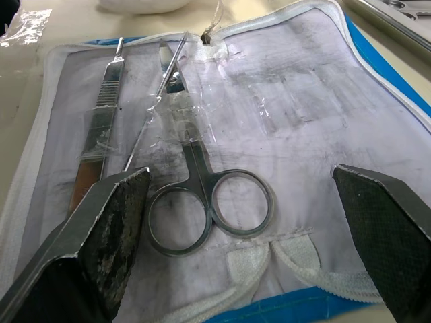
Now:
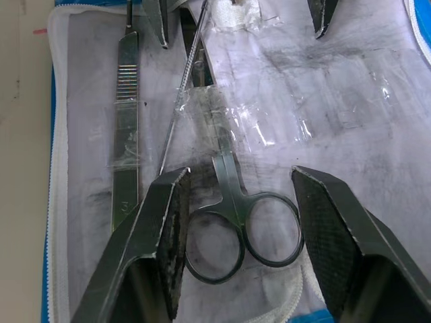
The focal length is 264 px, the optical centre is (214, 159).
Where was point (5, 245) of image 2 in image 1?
out of view
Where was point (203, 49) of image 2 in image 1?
[178, 71]
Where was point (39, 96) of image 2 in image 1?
[28, 110]
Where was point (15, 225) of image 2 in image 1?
out of view
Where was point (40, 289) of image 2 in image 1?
out of view
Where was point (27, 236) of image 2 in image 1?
out of view
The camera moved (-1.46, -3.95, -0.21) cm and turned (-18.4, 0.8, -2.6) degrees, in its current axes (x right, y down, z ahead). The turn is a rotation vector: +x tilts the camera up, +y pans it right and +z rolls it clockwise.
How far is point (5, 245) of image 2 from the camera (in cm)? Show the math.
In image 1: out of view, so can't triangulate
Estimated depth ≈ 9.4 cm
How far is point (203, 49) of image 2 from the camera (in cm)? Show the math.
In image 1: (178, 71)
Lens distortion: small
Corrected for the turn = (178, 71) rotated by (18.4, -0.8, 2.6) degrees = (174, -41)
Parallax in y = -41 - 49 = -90 px
Pixels from centre = -41 - 159 = -200 px
Depth = (focal length * move down - pixels from centre * move ahead) / parallax = (264 * (-3.95) - (-200) * (-0.21)) / (-90) = (-1042.8 - 42) / (-90) = -1084.8 / (-90) = 12.1 cm
